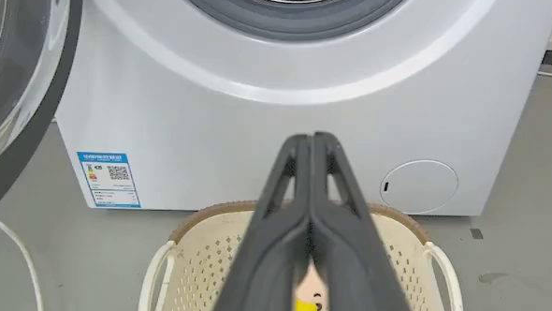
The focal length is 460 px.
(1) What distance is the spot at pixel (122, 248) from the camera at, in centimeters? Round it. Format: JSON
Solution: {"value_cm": 70}
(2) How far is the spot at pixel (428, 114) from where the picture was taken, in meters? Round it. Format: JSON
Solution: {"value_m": 0.57}
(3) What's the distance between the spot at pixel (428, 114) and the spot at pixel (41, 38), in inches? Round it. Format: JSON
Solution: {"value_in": 17}
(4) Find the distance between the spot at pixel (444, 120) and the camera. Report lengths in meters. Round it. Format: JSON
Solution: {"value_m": 0.57}
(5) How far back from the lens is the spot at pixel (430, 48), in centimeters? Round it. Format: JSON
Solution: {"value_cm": 52}
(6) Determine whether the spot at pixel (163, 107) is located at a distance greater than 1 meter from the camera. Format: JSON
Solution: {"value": false}
